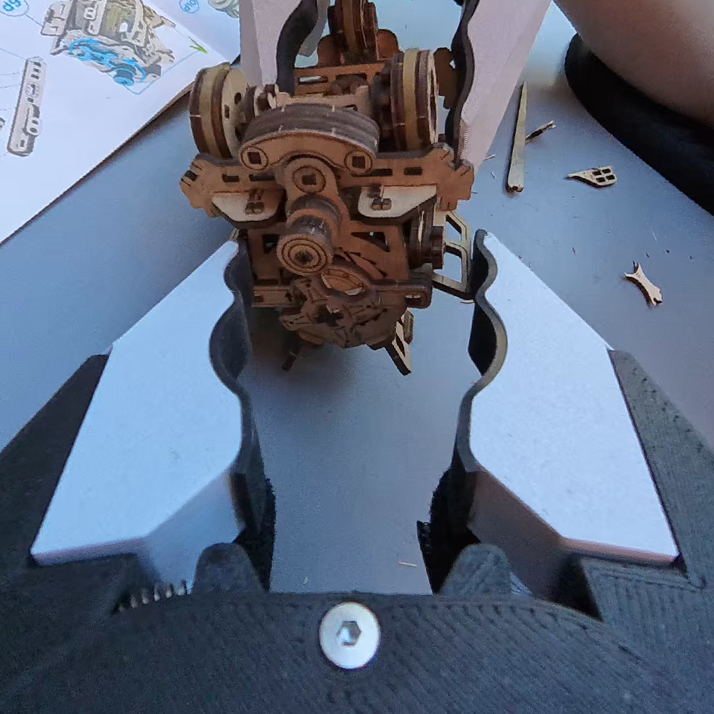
Question: Give me the range from the camera to the spot at (7, 273). Give it in centimetres. No need to be exact. Don't use digits.
Answer: fourteen centimetres

Question: Tell me the distance from the viewpoint to the spot at (312, 416). Give it in centimetres. No need to be exact. Don't use digits.
Answer: seventeen centimetres

Question: The spot at (435, 255) and the spot at (677, 302): which is further from the camera?
Answer: the spot at (677, 302)

Question: Is the separation between the spot at (342, 469) and the camera under 30 centimetres? Return a boolean.
Answer: true

Question: What's the distance from my viewpoint to the spot at (322, 336) in centimetres? No need to be exact. Don't use digits.
Answer: fifteen centimetres

Question: From where this photo was taken, how far away is the spot at (81, 39) in centimetres? No need to be exact. Don't use digits.
Answer: seventeen centimetres

